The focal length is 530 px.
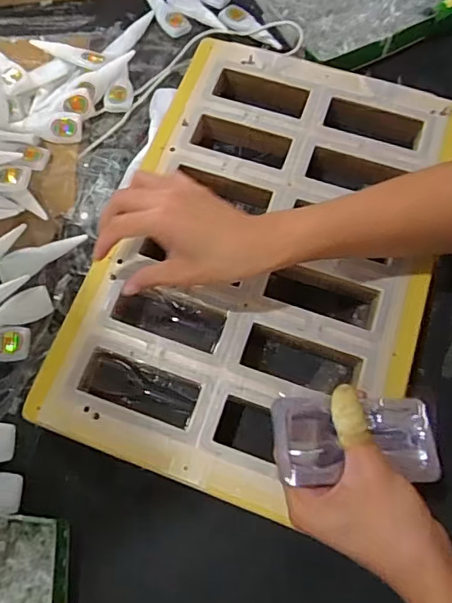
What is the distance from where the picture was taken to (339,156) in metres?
0.499

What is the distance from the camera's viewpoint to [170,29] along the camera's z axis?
22.94 inches

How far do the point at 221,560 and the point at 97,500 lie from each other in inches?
4.25

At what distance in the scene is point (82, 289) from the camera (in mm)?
446

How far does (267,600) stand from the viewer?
42.0 cm

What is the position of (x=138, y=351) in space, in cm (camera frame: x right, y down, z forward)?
(-7.1, 4.0, 42.6)

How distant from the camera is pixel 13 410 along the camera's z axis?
1.452 ft

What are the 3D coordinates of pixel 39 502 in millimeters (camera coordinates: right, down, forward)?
(-148, 159, 420)

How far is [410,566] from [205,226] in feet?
0.791

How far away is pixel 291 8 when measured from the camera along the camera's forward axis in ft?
1.880

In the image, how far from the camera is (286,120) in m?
0.505

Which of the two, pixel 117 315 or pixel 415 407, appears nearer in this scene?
pixel 415 407

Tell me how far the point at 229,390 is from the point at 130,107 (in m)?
0.318

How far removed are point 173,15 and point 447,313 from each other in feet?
1.442

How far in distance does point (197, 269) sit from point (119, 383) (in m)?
0.115

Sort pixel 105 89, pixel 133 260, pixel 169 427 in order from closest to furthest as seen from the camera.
pixel 169 427 → pixel 133 260 → pixel 105 89

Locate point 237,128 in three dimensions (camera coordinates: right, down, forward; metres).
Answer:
(0.011, -0.170, 0.508)

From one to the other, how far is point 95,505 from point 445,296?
347mm

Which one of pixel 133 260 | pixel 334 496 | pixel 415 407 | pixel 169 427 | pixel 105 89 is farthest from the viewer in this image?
pixel 105 89

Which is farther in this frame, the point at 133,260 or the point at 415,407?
the point at 133,260

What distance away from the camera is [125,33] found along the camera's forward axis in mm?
575

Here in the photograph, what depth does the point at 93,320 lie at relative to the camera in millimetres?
437

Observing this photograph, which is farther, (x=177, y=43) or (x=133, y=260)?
(x=177, y=43)
